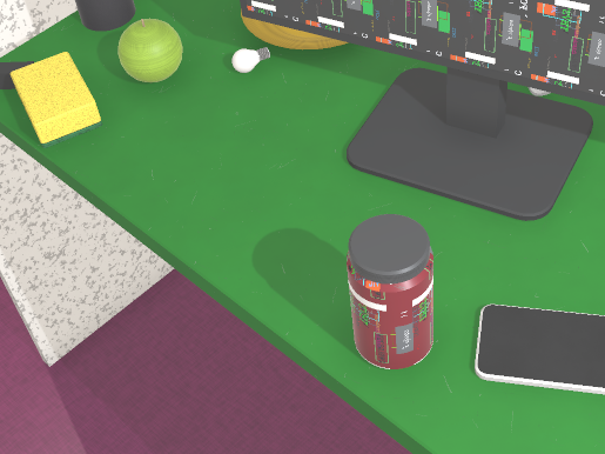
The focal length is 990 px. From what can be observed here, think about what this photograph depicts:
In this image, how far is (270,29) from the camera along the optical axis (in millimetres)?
1191

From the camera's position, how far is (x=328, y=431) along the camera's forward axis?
169.5 cm

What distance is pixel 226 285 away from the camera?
94.5 centimetres

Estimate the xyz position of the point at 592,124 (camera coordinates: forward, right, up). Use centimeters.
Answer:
(103.0, 29.9, 10.6)

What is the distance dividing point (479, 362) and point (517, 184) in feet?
0.706

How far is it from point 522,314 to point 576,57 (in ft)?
0.774

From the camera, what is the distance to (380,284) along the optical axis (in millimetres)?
778

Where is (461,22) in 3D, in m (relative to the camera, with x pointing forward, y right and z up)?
(0.931, 0.149, 0.191)

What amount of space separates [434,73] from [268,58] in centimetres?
19.6

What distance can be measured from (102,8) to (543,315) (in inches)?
26.48

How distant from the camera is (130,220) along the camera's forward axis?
40.01 inches

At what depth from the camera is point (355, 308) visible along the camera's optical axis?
82.2cm

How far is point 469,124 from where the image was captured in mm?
1032

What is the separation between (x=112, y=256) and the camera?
5.975 ft
